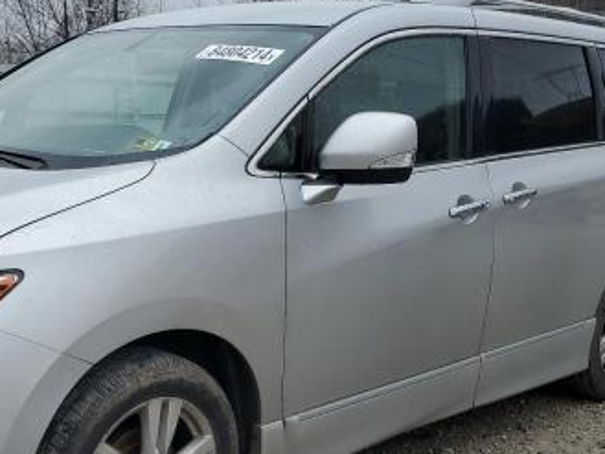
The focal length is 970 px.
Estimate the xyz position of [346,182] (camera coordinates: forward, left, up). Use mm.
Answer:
(3062, -134, 136)

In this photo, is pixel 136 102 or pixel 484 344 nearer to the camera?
pixel 136 102

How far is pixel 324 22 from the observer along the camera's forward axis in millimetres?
3438

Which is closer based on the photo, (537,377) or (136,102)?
(136,102)

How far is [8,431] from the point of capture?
90.8 inches

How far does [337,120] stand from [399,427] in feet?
3.81

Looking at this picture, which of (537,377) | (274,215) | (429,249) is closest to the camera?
(274,215)

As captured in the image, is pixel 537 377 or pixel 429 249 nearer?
pixel 429 249

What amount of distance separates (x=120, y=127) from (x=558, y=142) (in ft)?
6.90

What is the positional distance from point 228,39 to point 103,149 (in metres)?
0.72

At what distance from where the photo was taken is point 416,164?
3.59 m

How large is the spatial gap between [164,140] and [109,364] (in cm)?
79

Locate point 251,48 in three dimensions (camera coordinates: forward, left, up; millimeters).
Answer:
(3360, 180, 608)

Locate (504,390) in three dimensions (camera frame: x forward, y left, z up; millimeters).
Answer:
(4162, -850, -695)

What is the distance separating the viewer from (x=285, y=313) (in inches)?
118

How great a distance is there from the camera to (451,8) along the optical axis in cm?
394

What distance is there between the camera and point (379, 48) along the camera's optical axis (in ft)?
11.5

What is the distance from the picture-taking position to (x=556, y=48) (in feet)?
14.7

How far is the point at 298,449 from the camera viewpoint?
10.3 ft

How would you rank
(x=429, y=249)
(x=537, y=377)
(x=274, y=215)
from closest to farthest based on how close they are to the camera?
1. (x=274, y=215)
2. (x=429, y=249)
3. (x=537, y=377)

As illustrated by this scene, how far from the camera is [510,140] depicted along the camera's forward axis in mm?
4081

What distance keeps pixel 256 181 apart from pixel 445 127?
3.51 feet

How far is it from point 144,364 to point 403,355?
1.18 meters
